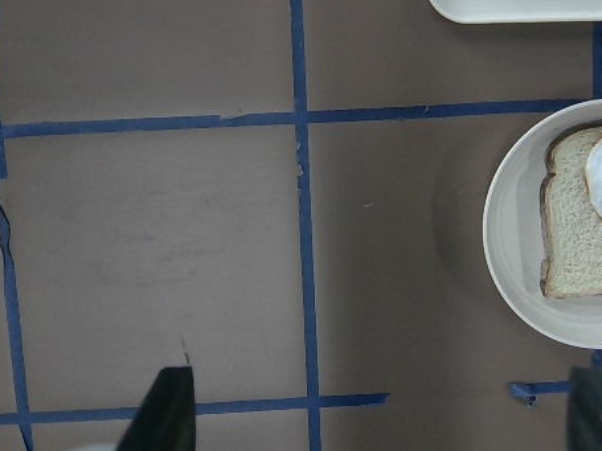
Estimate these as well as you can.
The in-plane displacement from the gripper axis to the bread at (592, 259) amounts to 194 millimetres to the right and 57 millimetres down.
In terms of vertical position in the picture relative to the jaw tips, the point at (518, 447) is further down.
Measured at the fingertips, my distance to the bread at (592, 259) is 383 millimetres.
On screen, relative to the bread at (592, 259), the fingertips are lower.
